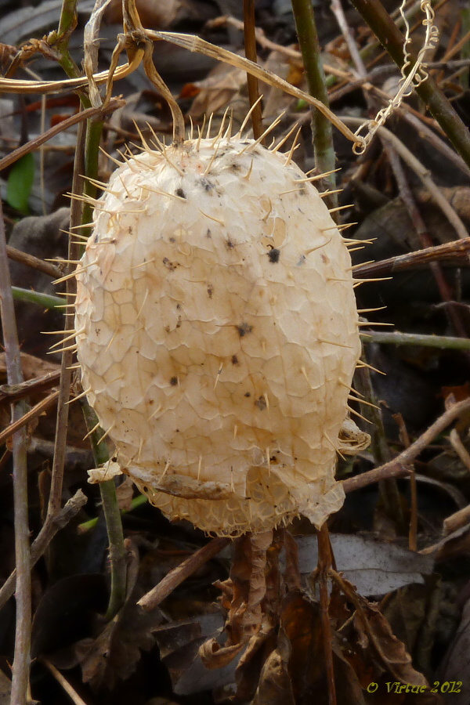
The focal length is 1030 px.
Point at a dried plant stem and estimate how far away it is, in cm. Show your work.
Location: (67, 354)
Edge pixels: (48, 520), (80, 125)
Apparent size = √((80 - 48)² + (520 - 125)²) = 396 px
True size ≈ 5.2 cm
Depth = focal length × true size / apparent size = 1030 × 5.2 / 396 = 13.5 cm
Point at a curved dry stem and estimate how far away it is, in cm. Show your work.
Location: (254, 70)
Edge pixels: (147, 30), (360, 139)
Apparent size = √((360 - 147)² + (139 - 30)²) = 239 px
True size ≈ 2.6 cm
Depth = focal length × true size / apparent size = 1030 × 2.6 / 239 = 11.2 cm
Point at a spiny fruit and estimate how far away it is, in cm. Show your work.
Location: (219, 332)
Edge pixels: (191, 141), (247, 529)
Apparent size = √((247 - 191)² + (529 - 141)²) = 392 px
True size ≈ 4.4 cm
Depth = focal length × true size / apparent size = 1030 × 4.4 / 392 = 11.6 cm
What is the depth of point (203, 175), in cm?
11.5
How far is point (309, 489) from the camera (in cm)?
12.1
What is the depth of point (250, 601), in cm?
12.7
